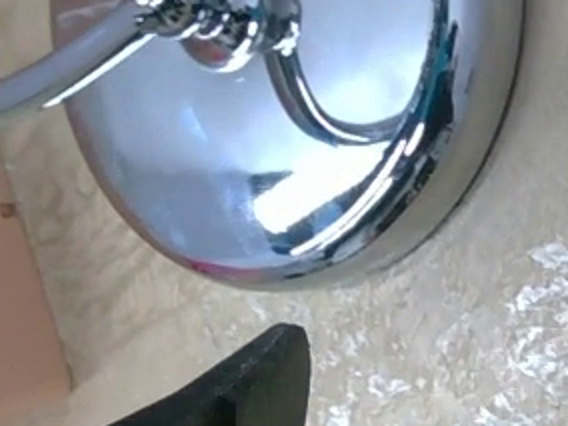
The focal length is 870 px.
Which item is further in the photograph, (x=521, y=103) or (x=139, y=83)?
(x=139, y=83)

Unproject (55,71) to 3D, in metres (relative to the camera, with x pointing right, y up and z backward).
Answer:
(-0.046, 0.030, -0.202)

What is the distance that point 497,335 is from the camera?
7.97 inches

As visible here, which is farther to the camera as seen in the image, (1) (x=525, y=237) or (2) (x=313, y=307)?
(2) (x=313, y=307)

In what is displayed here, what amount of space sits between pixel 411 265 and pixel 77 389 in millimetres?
147

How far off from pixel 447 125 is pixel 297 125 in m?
0.04

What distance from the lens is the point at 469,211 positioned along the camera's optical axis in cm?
20.5

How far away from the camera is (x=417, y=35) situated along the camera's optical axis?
0.624 ft

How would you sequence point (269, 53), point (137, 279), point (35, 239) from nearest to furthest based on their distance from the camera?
point (269, 53), point (137, 279), point (35, 239)

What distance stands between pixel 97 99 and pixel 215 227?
55 millimetres

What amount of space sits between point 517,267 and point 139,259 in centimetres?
13.4

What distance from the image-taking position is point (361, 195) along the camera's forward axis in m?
0.20

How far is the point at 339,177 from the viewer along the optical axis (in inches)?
8.10

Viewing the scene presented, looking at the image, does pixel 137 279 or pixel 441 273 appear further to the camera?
pixel 137 279

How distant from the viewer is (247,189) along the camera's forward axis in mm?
226

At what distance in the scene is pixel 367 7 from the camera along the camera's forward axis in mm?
199

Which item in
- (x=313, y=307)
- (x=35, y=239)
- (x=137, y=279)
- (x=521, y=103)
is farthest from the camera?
(x=35, y=239)

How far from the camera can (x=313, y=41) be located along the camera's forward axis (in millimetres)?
210

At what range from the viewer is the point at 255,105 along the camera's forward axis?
22.3 centimetres

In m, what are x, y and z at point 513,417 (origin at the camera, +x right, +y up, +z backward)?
(0.054, -0.049, -0.200)

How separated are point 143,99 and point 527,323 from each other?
0.394 ft

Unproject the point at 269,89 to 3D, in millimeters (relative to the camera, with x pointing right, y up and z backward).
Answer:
(-3, 30, -220)
